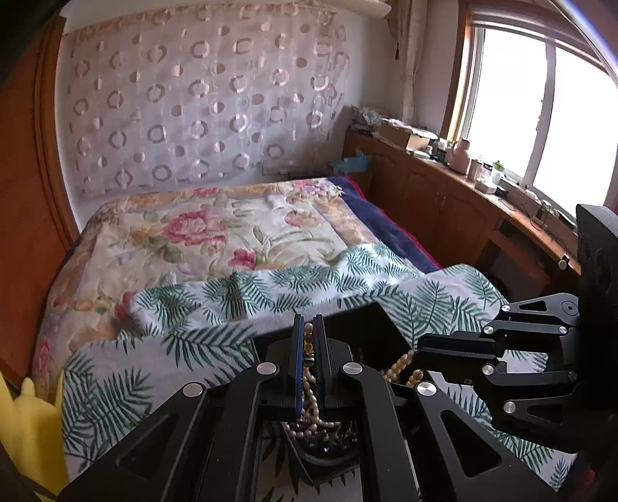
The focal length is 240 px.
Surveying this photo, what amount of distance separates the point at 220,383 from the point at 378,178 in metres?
1.808

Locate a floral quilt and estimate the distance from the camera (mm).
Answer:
[216, 232], 853 mm

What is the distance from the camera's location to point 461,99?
1.244 metres

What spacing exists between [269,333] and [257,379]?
4.45 inches

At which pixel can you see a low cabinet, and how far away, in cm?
(444, 201), 123.3 cm

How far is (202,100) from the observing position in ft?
4.172

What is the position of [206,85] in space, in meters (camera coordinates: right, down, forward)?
(-0.722, -1.251, 1.213)

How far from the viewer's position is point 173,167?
149.2 centimetres

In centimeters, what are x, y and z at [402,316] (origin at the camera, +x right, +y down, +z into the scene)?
(12.1, 6.9, 28.6)

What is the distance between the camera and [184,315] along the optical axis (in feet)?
1.655

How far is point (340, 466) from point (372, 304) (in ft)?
0.505

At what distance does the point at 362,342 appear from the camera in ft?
0.760

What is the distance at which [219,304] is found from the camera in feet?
1.918

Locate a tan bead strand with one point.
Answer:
(402, 367)

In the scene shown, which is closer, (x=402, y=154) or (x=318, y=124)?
(x=402, y=154)

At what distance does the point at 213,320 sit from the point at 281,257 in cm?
32.7

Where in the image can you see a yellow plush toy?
(27, 425)

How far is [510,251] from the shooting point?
0.901m

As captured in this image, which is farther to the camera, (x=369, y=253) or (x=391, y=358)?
(x=369, y=253)

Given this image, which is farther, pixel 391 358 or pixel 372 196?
pixel 372 196

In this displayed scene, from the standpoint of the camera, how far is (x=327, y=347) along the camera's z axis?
9.7 cm
